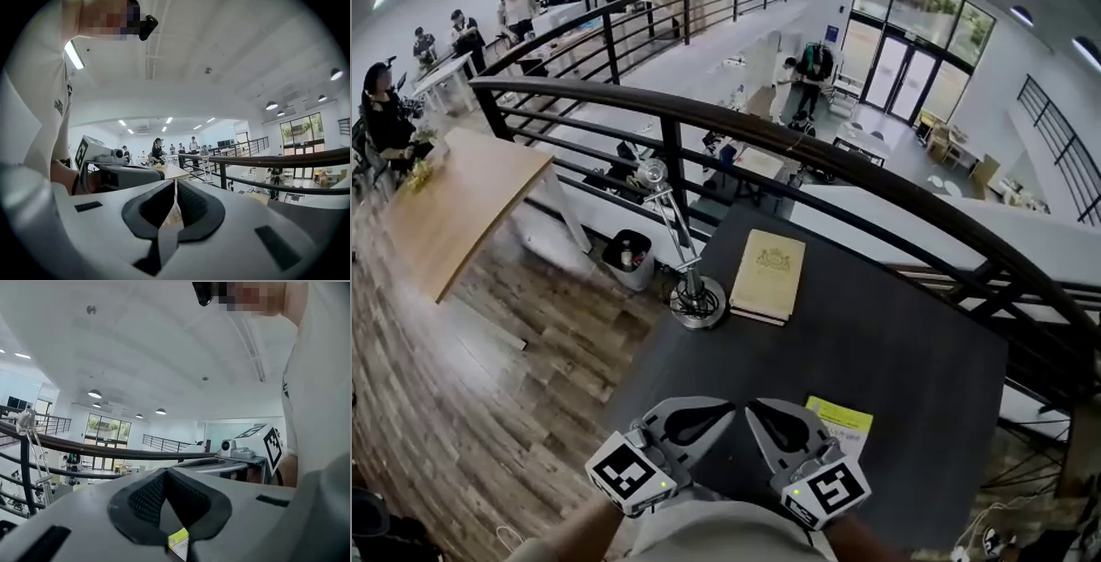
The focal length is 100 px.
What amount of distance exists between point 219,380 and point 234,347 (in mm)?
1732

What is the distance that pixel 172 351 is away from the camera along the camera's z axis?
9.102 feet

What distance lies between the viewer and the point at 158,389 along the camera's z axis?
5.205 m

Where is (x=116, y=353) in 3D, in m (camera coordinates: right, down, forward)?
(-2.011, -2.427, 2.837)

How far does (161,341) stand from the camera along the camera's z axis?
240.4 cm

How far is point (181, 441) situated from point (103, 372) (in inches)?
207.65

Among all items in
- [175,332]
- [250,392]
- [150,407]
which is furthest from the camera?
[150,407]

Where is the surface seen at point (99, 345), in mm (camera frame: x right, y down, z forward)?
(-2447, -2567, 2322)

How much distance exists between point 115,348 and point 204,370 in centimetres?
320.0

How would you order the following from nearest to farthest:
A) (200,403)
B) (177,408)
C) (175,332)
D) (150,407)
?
1. (175,332)
2. (200,403)
3. (177,408)
4. (150,407)

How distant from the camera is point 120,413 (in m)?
6.376

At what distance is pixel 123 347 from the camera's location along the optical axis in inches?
101.09

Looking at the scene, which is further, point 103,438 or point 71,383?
point 103,438

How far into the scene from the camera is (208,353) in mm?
2621

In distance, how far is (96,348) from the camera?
2401mm

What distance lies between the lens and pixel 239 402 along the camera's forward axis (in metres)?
3.677

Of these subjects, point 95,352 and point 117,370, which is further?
point 117,370

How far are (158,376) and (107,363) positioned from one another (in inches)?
87.91

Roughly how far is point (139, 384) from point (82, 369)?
294.2 cm

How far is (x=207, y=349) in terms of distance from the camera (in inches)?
98.53

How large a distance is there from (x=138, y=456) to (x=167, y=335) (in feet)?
9.609

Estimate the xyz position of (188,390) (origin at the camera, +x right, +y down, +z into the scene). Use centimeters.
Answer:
(67.5, -164.3, 509.7)

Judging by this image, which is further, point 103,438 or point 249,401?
point 103,438
